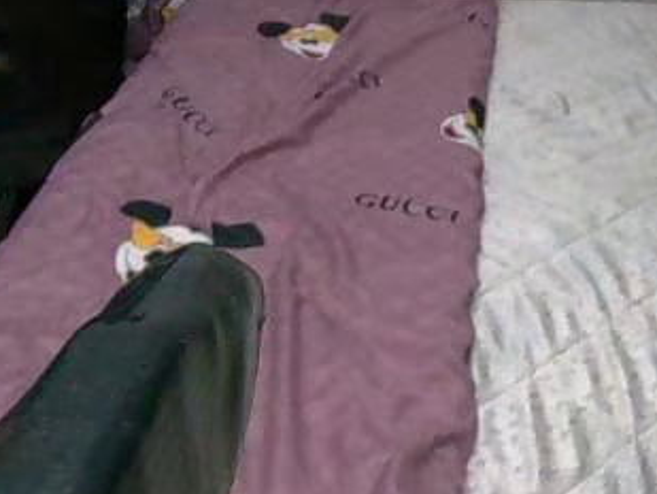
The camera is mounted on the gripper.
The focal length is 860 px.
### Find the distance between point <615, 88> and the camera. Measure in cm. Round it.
104 cm

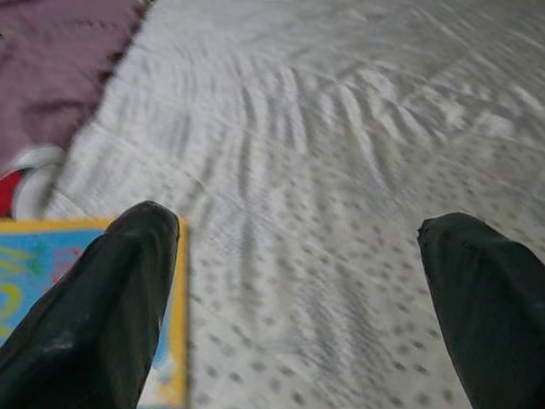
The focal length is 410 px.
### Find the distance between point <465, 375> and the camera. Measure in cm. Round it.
8 cm

